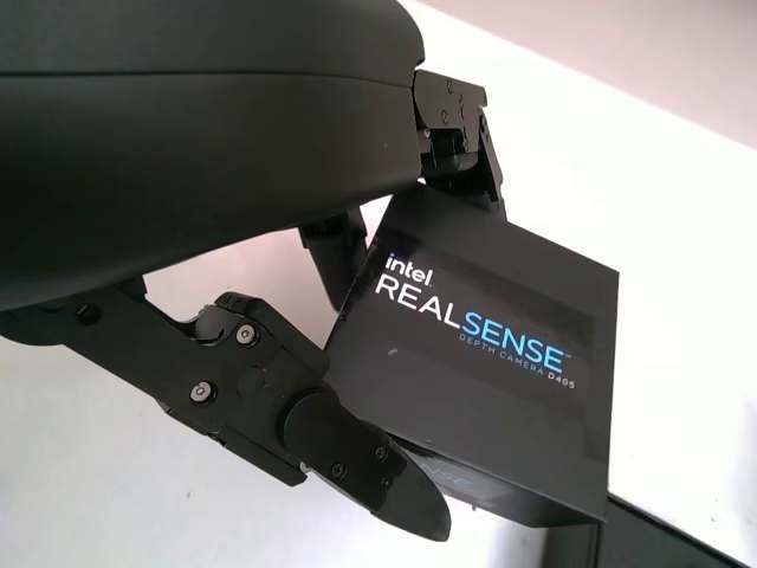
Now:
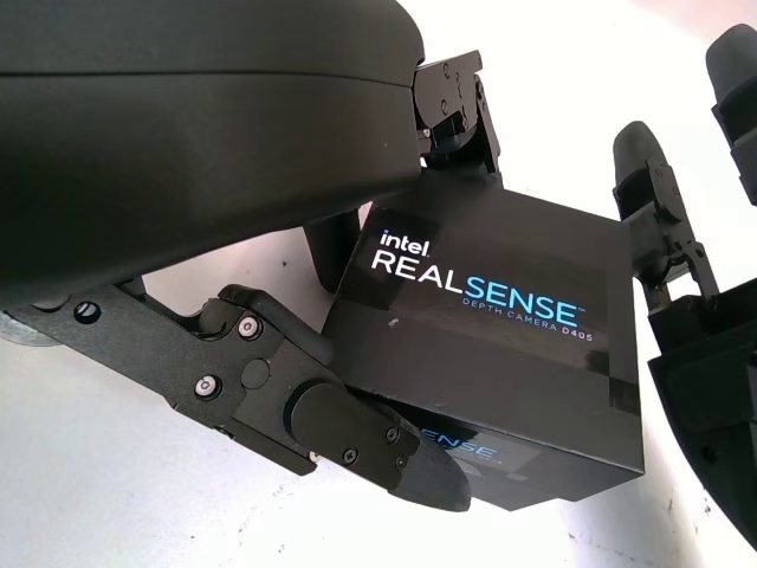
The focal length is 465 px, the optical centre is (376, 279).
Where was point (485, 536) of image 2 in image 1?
out of view
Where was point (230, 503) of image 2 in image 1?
out of view
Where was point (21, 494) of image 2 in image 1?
out of view
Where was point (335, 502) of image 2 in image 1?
out of view
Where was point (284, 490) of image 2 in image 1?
out of view
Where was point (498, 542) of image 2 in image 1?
out of view
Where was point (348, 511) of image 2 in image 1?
out of view
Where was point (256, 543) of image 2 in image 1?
out of view
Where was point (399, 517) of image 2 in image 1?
out of view
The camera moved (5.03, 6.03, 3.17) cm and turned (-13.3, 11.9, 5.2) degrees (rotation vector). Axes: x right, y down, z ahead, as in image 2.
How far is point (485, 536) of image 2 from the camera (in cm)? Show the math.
In image 1: out of view, so can't triangulate
Estimated depth ≈ 16.9 cm
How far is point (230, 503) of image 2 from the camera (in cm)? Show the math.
In image 1: out of view, so can't triangulate
Estimated depth ≈ 14.7 cm
